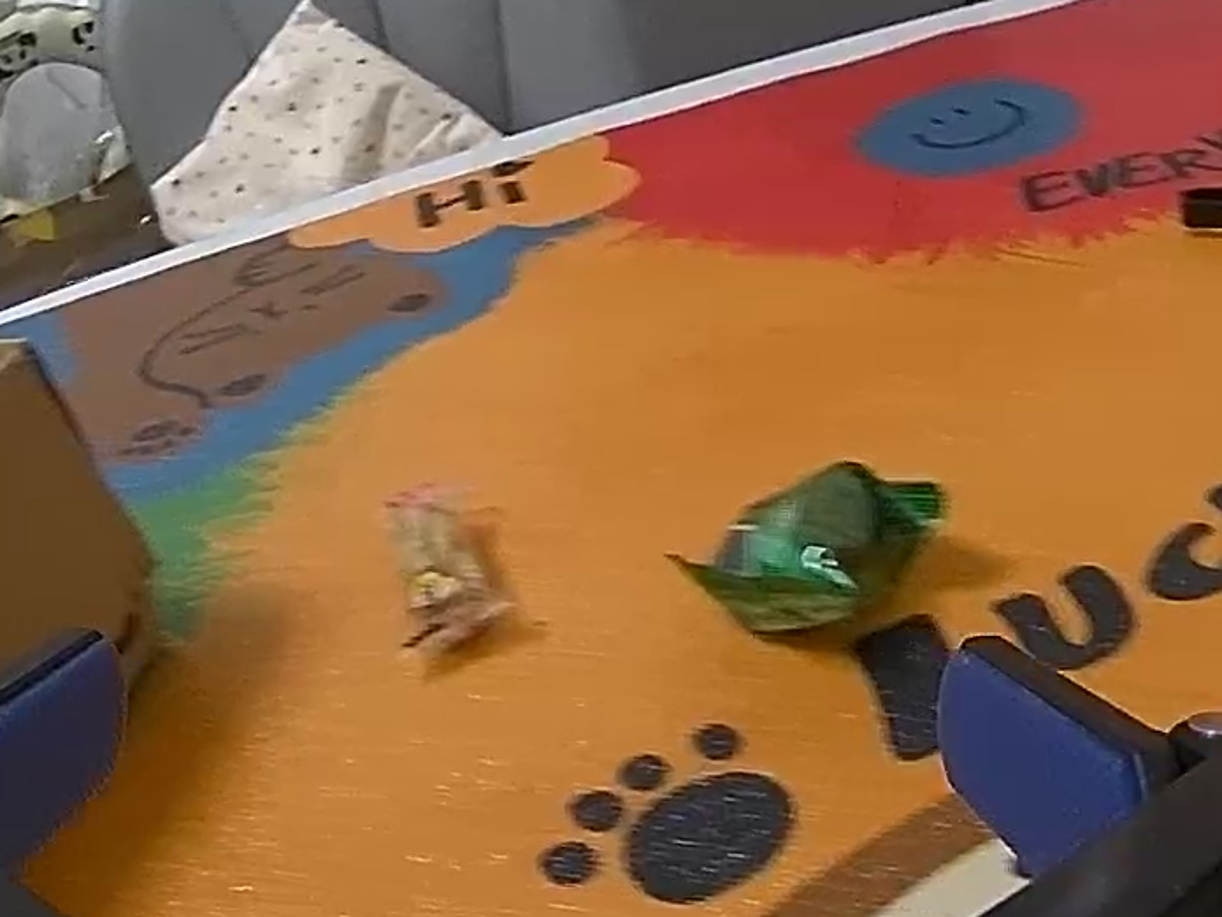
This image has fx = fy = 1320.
<question>With the photo rotated by two full turns, is the snack bar to the left or right of the green snack?
(A) left
(B) right</question>
<answer>(A)</answer>
<question>Sliding the green snack toward the snack bar? Push it right or left, as the camera sees it?
(A) right
(B) left</question>
<answer>(B)</answer>
